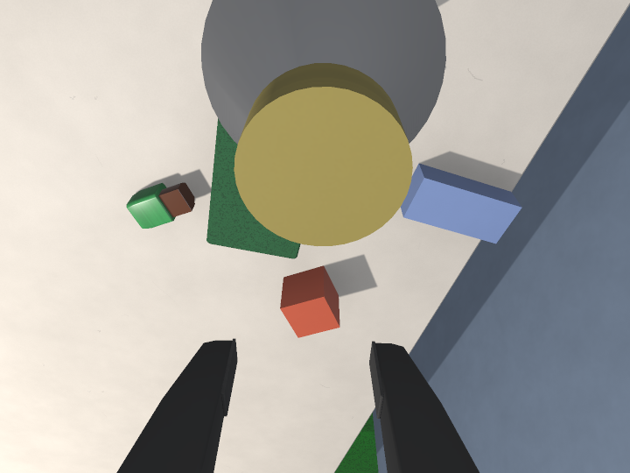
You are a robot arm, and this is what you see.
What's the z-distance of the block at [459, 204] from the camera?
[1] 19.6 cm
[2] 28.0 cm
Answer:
[2] 28.0 cm
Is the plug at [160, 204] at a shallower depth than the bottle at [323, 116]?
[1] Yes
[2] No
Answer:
[2] No
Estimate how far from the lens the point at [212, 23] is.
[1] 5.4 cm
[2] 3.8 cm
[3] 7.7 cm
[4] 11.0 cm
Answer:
[4] 11.0 cm
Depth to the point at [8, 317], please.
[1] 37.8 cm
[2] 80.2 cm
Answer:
[1] 37.8 cm
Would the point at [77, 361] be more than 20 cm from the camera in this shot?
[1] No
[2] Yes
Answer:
[2] Yes
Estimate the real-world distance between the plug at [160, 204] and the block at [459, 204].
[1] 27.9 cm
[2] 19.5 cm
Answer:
[2] 19.5 cm
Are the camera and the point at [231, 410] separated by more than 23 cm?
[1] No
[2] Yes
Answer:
[2] Yes
